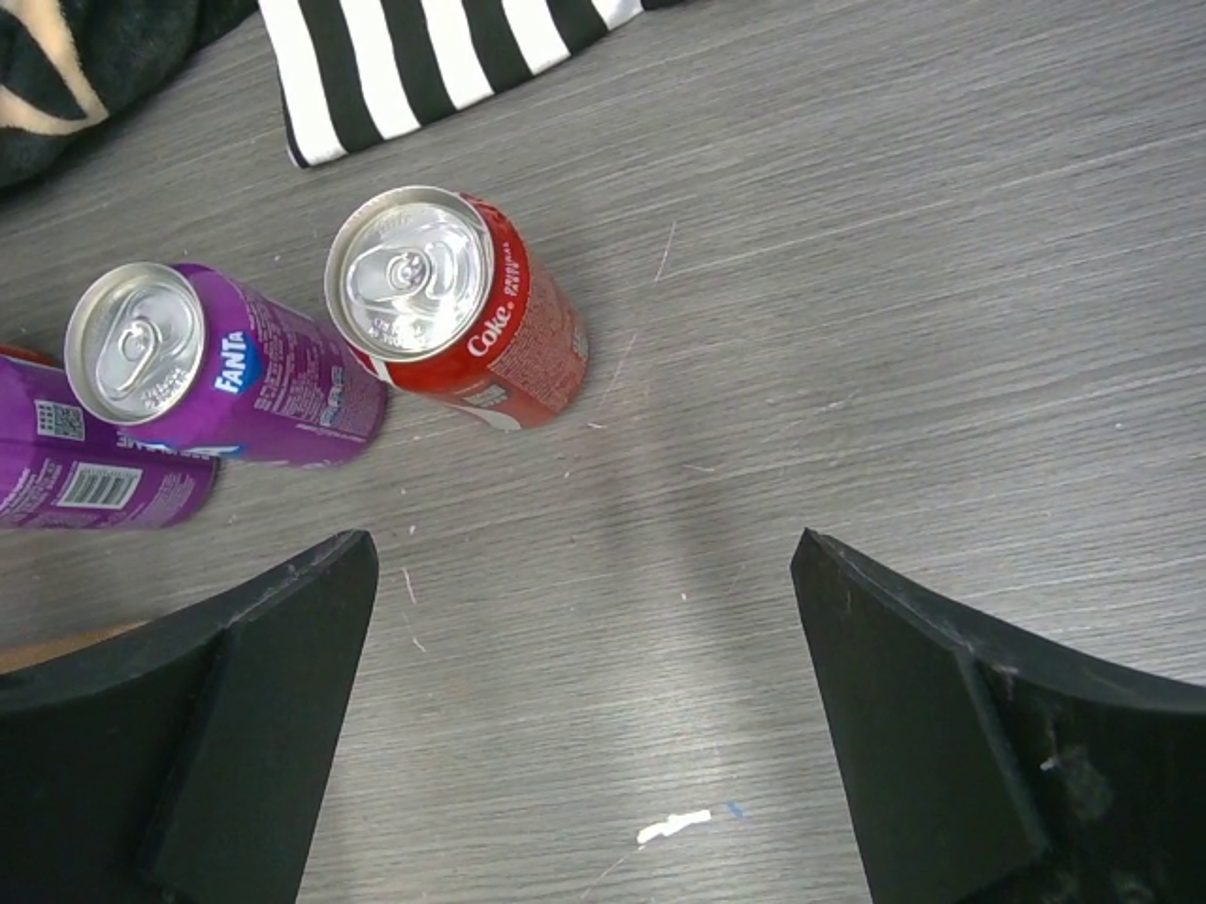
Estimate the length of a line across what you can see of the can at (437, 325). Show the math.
True span ~ 6.1 cm
Edges: (374, 372), (534, 256)
Span in pixels = sqrt((534 - 374)**2 + (372 - 256)**2) = 198 px
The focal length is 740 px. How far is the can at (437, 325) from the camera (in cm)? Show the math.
Depth = focal length * true span / span in pixels = 740 * 6.1 / 198 = 22.8 cm
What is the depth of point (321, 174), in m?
0.361
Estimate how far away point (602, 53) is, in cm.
33.6
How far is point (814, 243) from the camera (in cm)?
30.8
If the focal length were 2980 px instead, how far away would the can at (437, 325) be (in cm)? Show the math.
Depth = focal length * true span / span in pixels = 2980 * 6.1 / 198 = 91.8 cm
